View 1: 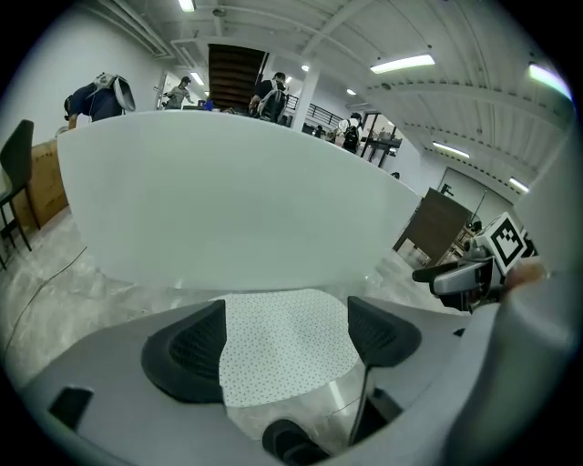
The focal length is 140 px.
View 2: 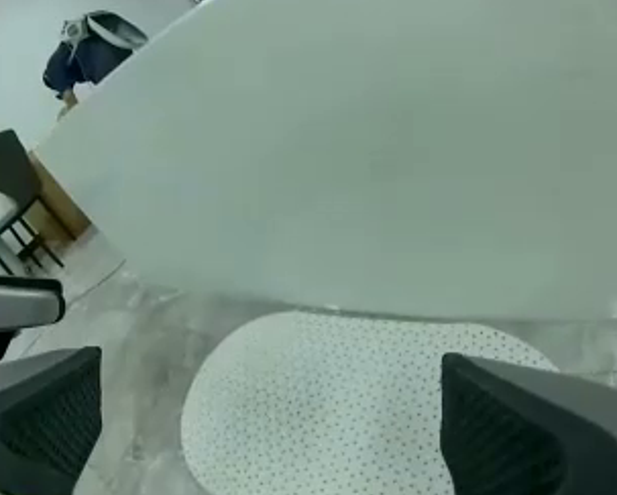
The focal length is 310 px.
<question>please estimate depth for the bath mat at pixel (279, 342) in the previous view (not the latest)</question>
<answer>15.6 inches.</answer>
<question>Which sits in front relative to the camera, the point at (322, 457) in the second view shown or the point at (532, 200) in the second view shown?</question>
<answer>The point at (532, 200) in the second view shown.</answer>
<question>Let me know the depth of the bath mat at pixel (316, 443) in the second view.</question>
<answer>18.1 inches.</answer>
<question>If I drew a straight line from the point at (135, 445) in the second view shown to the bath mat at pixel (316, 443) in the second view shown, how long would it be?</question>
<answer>15.4 inches.</answer>
